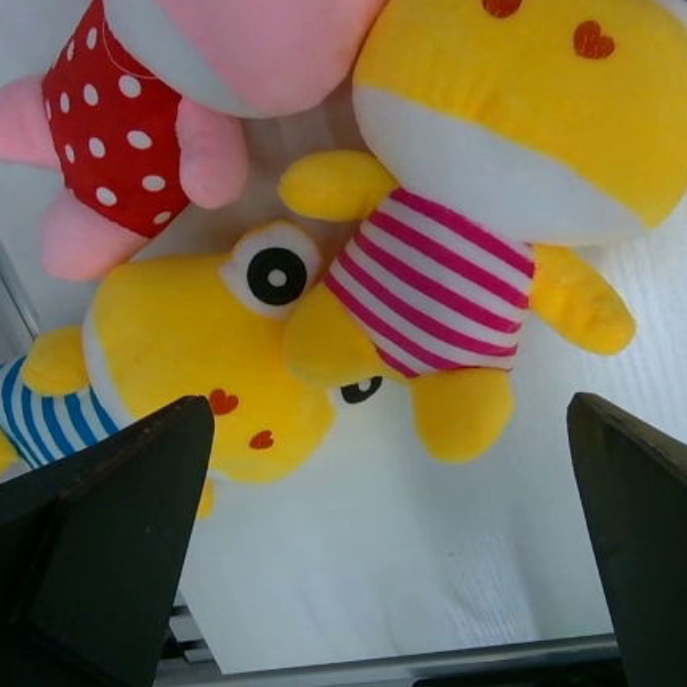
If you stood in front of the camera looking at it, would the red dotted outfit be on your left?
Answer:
no
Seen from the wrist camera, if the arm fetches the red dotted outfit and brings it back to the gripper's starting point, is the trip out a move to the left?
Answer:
yes
